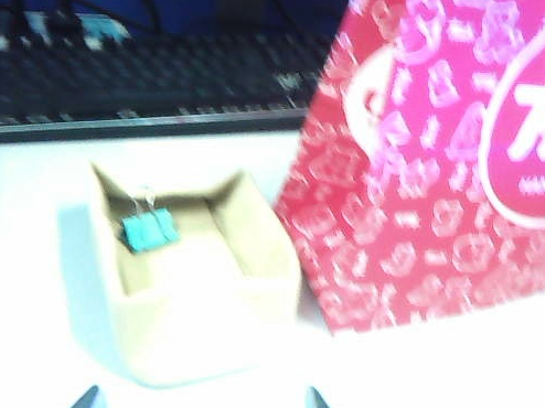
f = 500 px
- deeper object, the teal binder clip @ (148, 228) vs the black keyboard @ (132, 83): The black keyboard
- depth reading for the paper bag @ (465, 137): 24.8 cm
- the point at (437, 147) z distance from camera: 24.5 cm
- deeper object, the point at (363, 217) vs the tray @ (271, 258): The tray @ (271, 258)
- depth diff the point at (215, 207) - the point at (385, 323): 4.8 cm
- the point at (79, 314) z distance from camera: 27.2 cm
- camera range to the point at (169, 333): 23.5 cm
